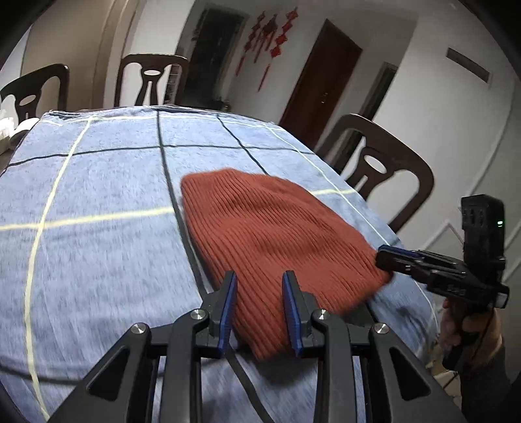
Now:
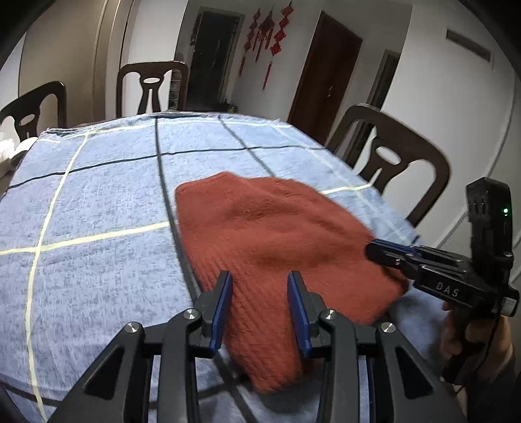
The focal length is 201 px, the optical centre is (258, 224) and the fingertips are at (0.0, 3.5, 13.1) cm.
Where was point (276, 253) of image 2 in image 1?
[272, 242]
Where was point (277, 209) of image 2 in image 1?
[273, 204]
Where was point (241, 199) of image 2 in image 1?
[241, 193]
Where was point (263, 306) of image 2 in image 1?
[261, 286]
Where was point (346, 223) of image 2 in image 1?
[334, 222]
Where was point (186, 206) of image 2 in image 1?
[191, 194]
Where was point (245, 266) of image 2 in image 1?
[244, 251]
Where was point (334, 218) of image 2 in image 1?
[323, 217]
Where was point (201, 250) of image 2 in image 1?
[204, 234]
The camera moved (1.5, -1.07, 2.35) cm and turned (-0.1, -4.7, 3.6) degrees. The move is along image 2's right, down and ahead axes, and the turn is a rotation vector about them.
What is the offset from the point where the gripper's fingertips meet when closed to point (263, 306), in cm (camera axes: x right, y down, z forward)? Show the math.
Match in image 1: (261, 286)
Lens distortion: too large to triangulate
Depth by eye ≈ 11.4 cm
Right of the camera ≈ 0.4 cm
Down from the camera ≈ 5.0 cm
Offset = (right, down, depth) − fingertips = (0.4, 5.0, 11.4) − (0.0, 3.5, 13.1) = (0.4, 1.5, -1.7) cm
Would the fingertips close on that exact spot? maybe
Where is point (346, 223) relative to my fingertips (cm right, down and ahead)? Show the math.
Match in image 1: (334, 222)
Lens distortion: small
Corrected for the turn = (334, 222) rotated by (0.1, 4.7, -3.6) degrees = (353, 216)
Parallax in x = 353 − 346 = 7 px, too small to triangulate
Depth by eye ≈ 19.3 cm
Right of the camera ≈ 9.1 cm
Down from the camera ≈ -0.1 cm
Offset = (right, down, depth) − fingertips = (9.1, -0.1, 19.3) − (0.0, 3.5, 13.1) = (9.1, -3.6, 6.2) cm
Would the fingertips close on that exact spot? no
